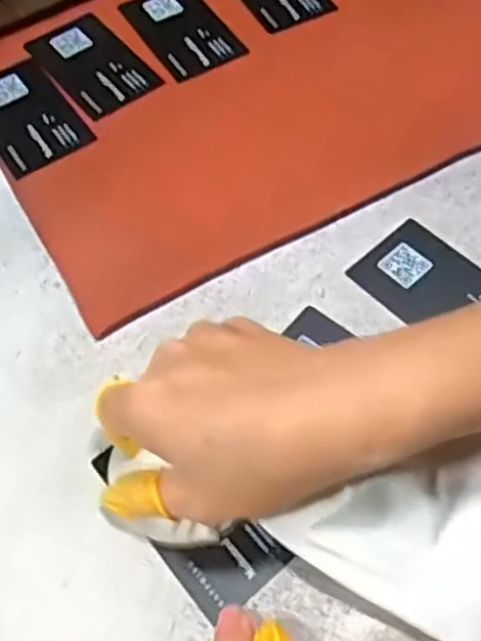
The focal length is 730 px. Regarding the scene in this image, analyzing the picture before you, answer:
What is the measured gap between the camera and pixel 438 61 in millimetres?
472

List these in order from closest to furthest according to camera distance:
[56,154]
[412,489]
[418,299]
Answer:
1. [412,489]
2. [418,299]
3. [56,154]

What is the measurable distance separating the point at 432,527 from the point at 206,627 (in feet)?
0.308

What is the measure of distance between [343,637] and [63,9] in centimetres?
40.4

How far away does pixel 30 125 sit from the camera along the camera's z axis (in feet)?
1.397

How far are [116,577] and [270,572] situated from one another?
2.40 inches

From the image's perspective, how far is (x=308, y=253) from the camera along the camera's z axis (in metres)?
0.370

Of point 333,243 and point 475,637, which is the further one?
point 333,243

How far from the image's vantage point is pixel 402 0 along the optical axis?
18.39 inches

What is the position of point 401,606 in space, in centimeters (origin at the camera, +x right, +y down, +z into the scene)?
(5.9, 10.4, 26.9)

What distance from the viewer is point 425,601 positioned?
0.268 meters

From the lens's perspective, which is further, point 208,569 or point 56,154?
point 56,154

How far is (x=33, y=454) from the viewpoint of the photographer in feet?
1.076

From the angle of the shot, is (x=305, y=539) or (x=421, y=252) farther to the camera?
(x=421, y=252)

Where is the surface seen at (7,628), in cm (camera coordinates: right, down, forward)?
(-8.9, 11.7, 29.0)

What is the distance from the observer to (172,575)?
295 millimetres

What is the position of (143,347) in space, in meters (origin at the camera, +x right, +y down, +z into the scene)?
(-0.046, 0.013, 0.350)

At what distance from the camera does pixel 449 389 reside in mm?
244

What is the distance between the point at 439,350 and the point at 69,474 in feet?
0.548

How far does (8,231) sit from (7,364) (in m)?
0.079

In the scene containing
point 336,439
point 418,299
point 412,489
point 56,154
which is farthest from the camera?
point 56,154

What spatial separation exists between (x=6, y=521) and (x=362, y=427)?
0.159 metres

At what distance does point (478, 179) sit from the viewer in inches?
15.32
